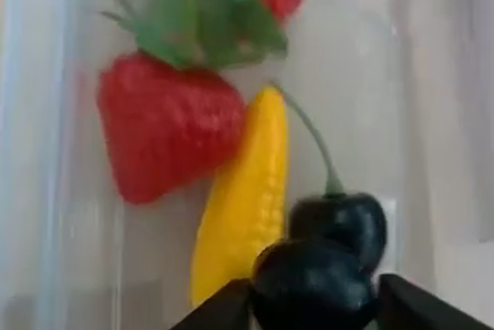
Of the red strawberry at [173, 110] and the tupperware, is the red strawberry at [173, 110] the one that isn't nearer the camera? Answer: no
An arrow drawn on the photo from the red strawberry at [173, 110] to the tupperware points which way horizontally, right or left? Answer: right
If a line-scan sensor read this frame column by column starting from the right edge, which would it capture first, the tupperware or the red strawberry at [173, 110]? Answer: the tupperware
